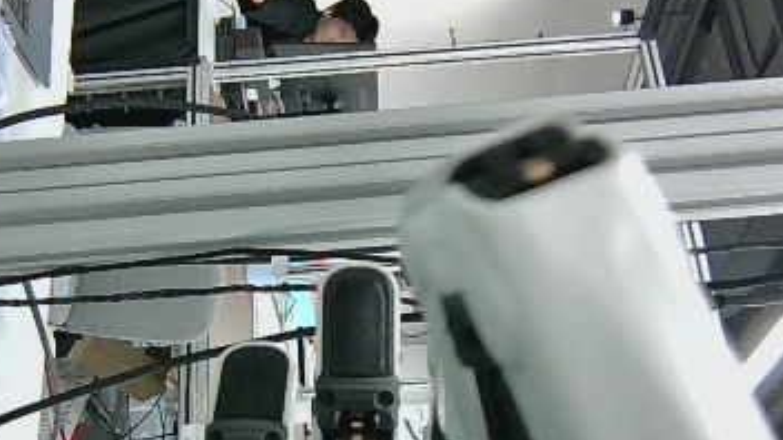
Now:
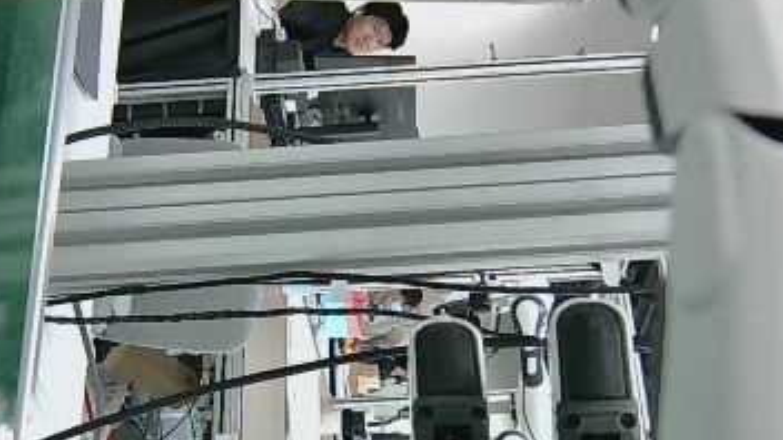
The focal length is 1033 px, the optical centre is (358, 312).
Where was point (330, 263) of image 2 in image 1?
[276, 238]
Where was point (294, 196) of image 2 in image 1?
[239, 172]
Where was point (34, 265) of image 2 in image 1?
out of view
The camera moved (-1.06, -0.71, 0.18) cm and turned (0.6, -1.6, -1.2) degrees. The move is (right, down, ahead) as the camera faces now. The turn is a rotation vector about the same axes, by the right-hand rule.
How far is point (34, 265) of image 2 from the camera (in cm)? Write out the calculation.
Match in image 1: out of view, so can't triangulate
Estimated depth ≈ 33.1 cm
